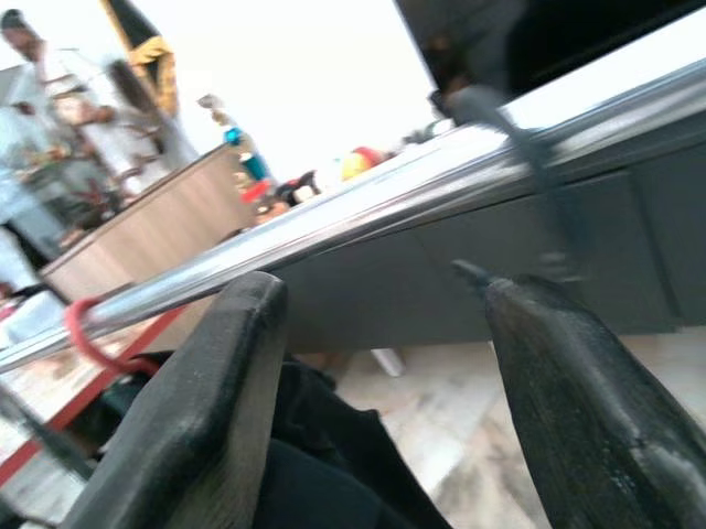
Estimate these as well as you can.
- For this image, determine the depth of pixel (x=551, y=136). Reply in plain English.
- Maybe 12.7 centimeters.
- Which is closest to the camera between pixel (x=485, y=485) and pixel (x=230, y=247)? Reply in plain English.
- Pixel (x=230, y=247), I think.
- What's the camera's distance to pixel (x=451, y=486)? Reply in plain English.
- 95.5 centimeters.
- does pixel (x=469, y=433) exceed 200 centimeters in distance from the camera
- no
